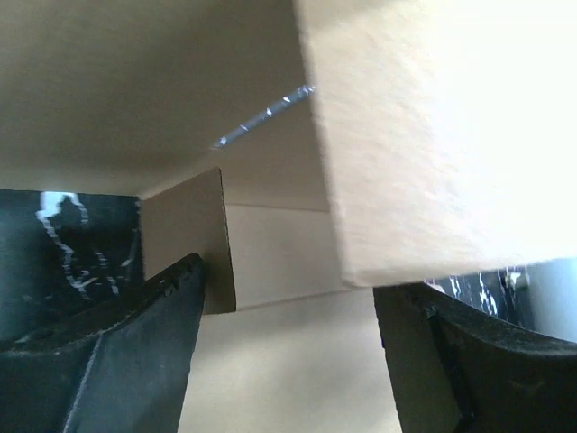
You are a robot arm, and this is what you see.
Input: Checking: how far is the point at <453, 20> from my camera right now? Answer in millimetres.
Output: Roughly 62 mm.
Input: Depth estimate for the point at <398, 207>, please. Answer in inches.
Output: Maybe 2.3 in.
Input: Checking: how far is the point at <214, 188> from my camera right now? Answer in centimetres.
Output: The point at <214, 188> sits about 14.3 cm away.
